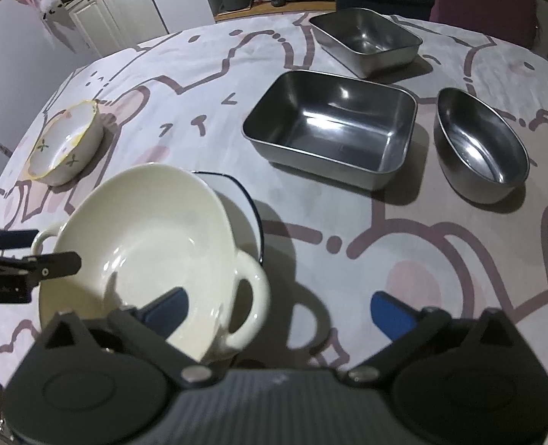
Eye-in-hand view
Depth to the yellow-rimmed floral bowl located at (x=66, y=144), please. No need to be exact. 14 inches
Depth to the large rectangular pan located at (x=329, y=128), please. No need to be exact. 11 inches
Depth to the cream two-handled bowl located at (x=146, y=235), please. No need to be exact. 8 inches
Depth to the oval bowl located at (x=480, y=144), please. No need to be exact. 9 inches
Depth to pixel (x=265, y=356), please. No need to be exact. 7 inches
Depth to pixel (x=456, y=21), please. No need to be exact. 43 inches
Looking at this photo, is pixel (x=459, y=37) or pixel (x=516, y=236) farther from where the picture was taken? pixel (x=459, y=37)
